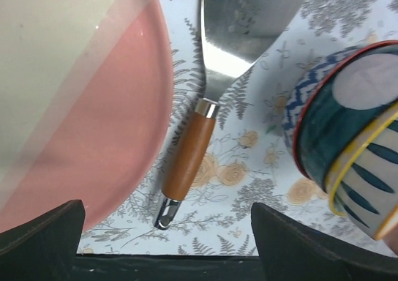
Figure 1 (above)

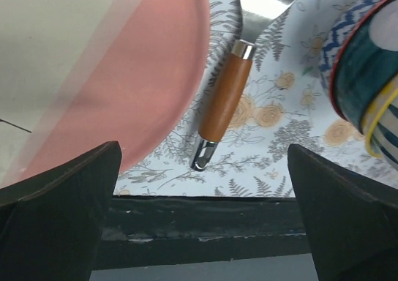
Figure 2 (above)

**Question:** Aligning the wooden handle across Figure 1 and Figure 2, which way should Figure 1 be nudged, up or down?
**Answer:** up

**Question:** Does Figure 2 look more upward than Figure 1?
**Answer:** no

